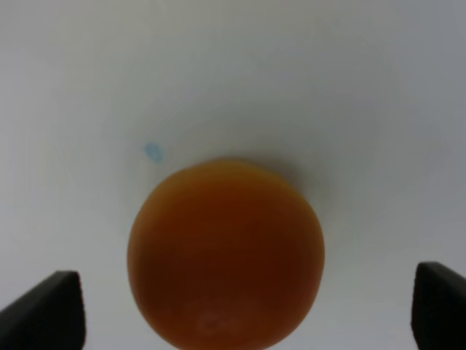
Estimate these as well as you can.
> Am I, at my fingertips, closer than 2.6 cm to the red-orange round fruit at (225, 251)?
Yes.
